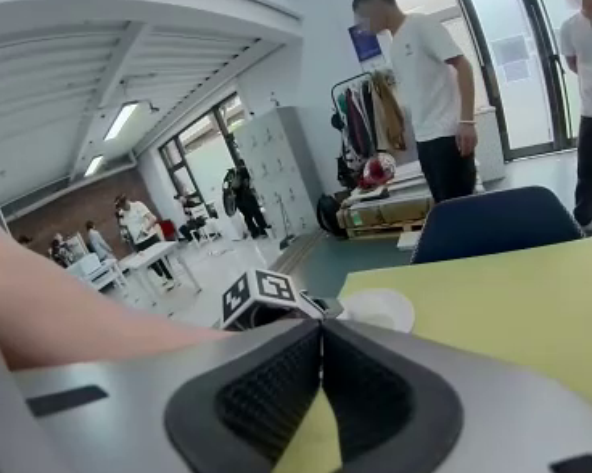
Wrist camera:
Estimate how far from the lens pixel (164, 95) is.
3.49m.
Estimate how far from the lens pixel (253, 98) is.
3.46m.
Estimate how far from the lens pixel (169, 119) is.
4.51m.
